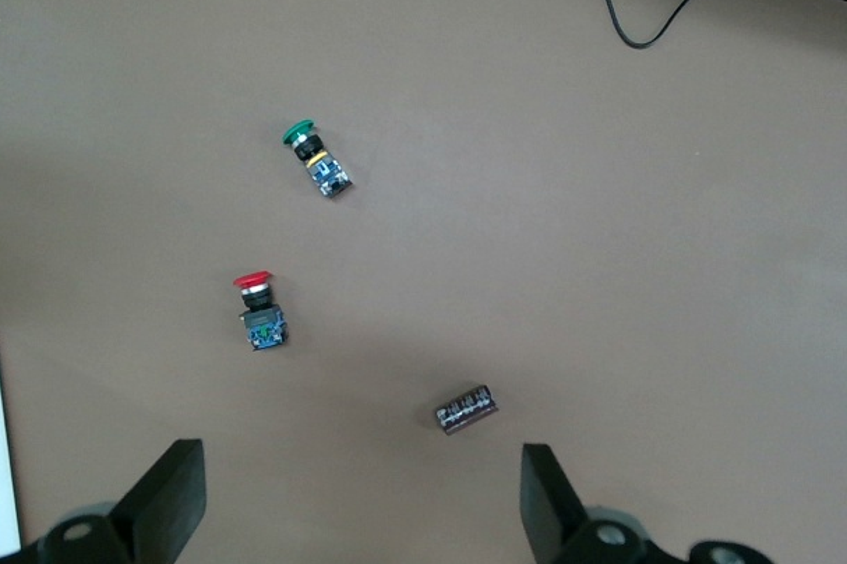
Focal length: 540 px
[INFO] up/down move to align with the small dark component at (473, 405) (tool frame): down: 13.7 cm
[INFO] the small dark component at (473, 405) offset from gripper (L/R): right: 8.7 cm
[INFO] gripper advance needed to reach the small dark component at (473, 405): 38.4 cm
